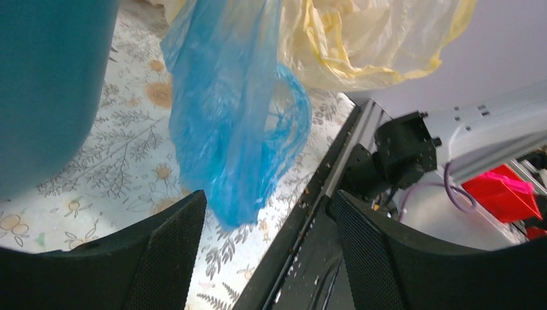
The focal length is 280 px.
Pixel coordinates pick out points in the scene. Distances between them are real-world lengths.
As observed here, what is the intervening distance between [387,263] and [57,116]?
207 millimetres

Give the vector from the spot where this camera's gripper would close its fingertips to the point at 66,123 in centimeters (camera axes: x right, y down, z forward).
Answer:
(-14.4, -4.3, 4.3)

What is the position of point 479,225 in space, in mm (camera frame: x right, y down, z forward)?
(484, 158, 649)

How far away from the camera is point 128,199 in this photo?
0.281 m

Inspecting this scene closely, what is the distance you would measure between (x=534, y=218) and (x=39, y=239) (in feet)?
3.628

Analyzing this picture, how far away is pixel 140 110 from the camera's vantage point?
0.342m

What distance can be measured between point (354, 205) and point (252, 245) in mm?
231

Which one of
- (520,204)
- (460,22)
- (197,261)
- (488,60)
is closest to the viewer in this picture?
(197,261)

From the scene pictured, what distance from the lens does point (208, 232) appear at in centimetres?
30.6

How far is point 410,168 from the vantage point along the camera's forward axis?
0.366 meters

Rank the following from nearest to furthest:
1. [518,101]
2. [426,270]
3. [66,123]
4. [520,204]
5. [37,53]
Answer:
1. [426,270]
2. [37,53]
3. [66,123]
4. [518,101]
5. [520,204]

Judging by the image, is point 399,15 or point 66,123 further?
point 399,15

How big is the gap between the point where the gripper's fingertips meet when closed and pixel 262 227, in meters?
0.207

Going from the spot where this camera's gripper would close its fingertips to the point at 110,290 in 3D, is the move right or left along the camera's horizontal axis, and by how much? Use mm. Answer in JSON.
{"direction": "left", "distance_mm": 35}

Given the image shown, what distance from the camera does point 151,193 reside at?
0.296 meters

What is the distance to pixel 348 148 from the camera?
529 millimetres

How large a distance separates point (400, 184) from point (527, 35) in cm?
41.7

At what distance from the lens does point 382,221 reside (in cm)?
9.9

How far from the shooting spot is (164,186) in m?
0.307

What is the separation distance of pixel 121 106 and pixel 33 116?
0.607ft

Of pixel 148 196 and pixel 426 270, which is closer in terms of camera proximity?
pixel 426 270

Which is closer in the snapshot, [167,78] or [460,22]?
[167,78]

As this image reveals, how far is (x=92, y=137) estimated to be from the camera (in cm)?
29.5

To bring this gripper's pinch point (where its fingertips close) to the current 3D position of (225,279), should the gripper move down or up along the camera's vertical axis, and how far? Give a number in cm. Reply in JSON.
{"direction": "down", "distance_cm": 10.8}

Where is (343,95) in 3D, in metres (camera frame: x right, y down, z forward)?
(0.159, -0.146, 0.643)

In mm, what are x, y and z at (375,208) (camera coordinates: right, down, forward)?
(174, 87, 480)

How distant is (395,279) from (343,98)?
23.46 inches
